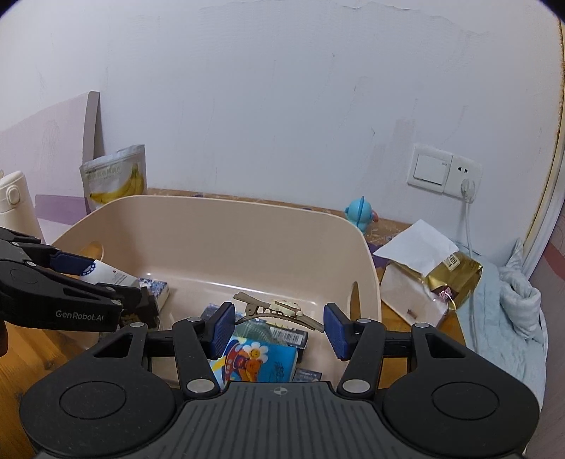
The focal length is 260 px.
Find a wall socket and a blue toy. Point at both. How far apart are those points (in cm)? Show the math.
Wall socket: pixel (459, 179), depth ≈ 45.3 cm
Blue toy: pixel (361, 213), depth ≈ 44.2 cm
Difference across the image ≈ 25.3 cm
Depth difference = 45.3 - 44.2 = 1.1 cm
Straight-line distance = √(difference across the image² + depth difference²) = √(25.3² + 1.1²) = 25.3 cm
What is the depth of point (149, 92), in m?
0.48
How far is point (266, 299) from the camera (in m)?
0.31
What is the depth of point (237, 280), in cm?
31.9
